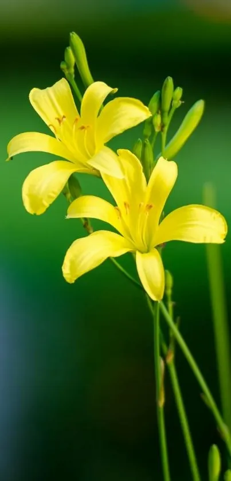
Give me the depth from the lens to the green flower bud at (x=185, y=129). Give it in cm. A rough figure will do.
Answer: The depth is 52 cm.
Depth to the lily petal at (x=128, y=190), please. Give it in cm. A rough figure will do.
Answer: The lily petal at (x=128, y=190) sits about 48 cm away.
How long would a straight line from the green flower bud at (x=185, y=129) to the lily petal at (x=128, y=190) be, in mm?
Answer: The distance is about 63 mm.
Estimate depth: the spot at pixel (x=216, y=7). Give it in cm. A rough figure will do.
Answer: I'd estimate 56 cm.
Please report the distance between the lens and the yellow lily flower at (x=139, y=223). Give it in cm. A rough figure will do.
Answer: The depth is 48 cm.
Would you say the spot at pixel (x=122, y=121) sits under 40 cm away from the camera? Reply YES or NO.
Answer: NO
